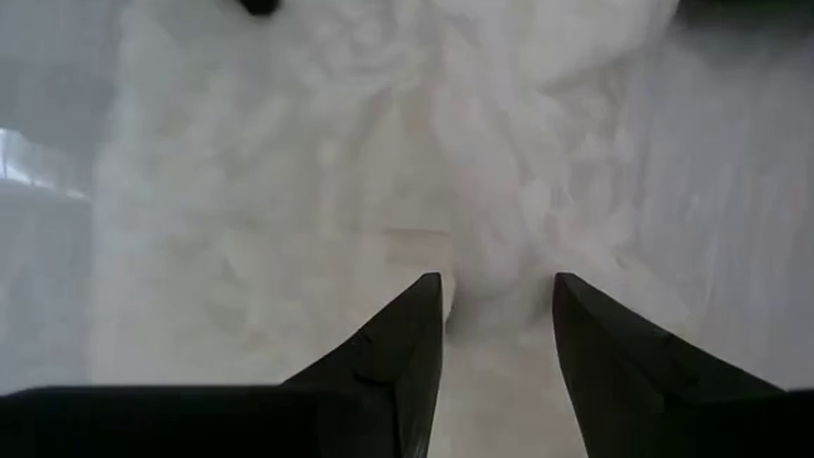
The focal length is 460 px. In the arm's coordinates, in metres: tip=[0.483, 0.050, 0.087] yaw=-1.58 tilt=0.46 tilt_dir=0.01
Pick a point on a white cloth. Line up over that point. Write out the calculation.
White cloth: pixel (492, 216)
Spot straight below the gripper: (482, 282)
Offset right in the picture ~ 0.004 m
Offset up in the picture ~ 0.025 m
Picture right, in the arm's axes = (cos(yaw), sin(yaw)) = (cos(-1.58), sin(-1.58)) = (-0.009, -1.000)
Picture up, in the arm's axes = (-sin(yaw), cos(yaw)) = (1.000, -0.009)
Move = offset right * picture right + offset up * picture up = 0.004 * (-0.009, -1.000) + 0.025 * (1.000, -0.009) = (0.025, -0.004) m
Goal = tip + move = (0.483, 0.050) + (0.025, -0.004) = (0.508, 0.046) m
Length of the move = sqrt(0.025**2 + (-0.004)**2) = 0.025 m
Already lined up (within 0.02 m)? 0.025 >= 0.02, so no
